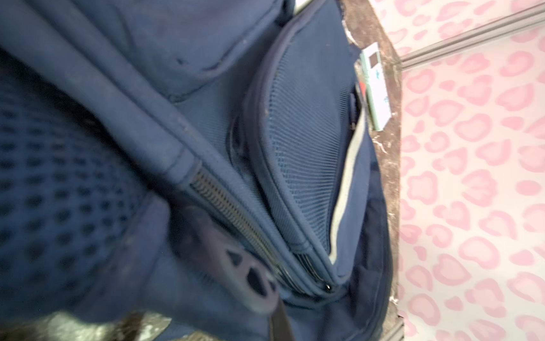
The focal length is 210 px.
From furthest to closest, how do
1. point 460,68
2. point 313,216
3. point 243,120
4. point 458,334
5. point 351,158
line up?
point 460,68 → point 458,334 → point 351,158 → point 313,216 → point 243,120

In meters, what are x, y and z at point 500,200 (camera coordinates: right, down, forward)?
(0.557, 0.069, 0.551)

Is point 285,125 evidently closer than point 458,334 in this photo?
Yes

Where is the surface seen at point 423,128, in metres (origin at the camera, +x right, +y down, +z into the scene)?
(0.460, -0.119, 0.684)

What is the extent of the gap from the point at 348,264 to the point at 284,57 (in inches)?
5.36

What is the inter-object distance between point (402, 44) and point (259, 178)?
79.0cm

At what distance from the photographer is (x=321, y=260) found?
12.9 centimetres

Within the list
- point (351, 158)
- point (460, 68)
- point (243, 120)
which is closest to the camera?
point (243, 120)

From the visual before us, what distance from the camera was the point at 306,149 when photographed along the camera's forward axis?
0.433ft

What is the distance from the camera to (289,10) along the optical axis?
152 mm

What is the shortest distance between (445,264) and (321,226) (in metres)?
0.665

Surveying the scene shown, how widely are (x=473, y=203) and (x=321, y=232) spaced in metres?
0.664

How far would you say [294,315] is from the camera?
0.136 metres

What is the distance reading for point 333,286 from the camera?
0.145 metres

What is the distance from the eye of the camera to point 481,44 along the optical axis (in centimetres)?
62.4

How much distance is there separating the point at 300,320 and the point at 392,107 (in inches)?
24.29

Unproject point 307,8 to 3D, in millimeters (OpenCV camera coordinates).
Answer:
(24, -107, 155)

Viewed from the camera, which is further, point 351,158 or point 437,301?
point 437,301

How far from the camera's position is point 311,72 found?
146 millimetres

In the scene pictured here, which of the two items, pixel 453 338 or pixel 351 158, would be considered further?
pixel 453 338

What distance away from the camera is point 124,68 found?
0.203ft

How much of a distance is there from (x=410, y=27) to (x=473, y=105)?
26.4cm

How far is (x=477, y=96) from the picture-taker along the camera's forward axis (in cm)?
61.4
